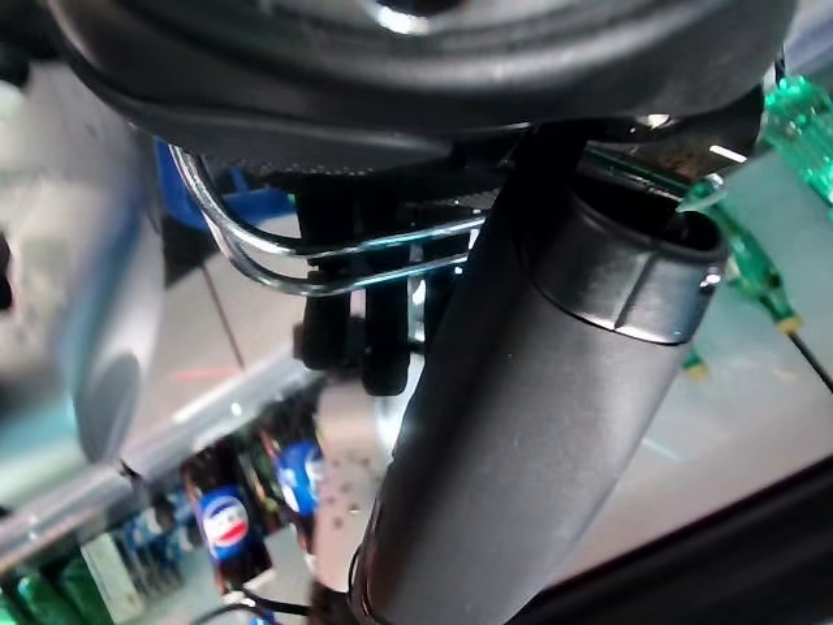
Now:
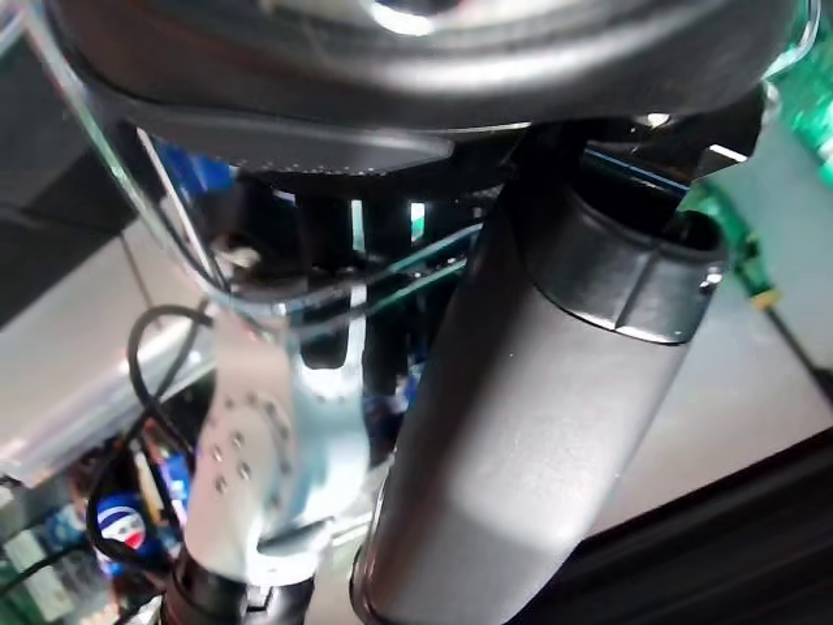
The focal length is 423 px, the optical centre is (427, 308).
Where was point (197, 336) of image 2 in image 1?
hidden
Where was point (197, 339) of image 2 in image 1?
hidden
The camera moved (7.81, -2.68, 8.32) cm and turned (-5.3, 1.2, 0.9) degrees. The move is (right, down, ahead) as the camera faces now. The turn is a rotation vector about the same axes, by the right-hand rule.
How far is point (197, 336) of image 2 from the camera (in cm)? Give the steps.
In image 1: hidden, so can't triangulate
Depth by eye ≈ 42.2 cm
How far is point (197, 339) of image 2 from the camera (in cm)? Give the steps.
In image 1: hidden, so can't triangulate
Depth by eye ≈ 42.3 cm
